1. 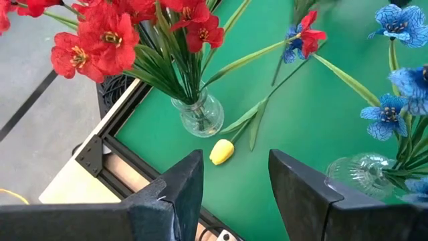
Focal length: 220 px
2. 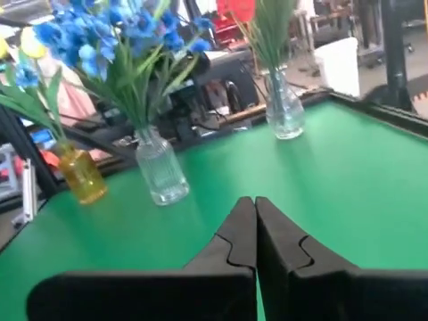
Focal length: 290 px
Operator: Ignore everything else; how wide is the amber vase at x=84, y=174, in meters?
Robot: 0.062 meters
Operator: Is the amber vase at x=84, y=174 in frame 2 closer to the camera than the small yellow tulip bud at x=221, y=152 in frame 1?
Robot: Nope
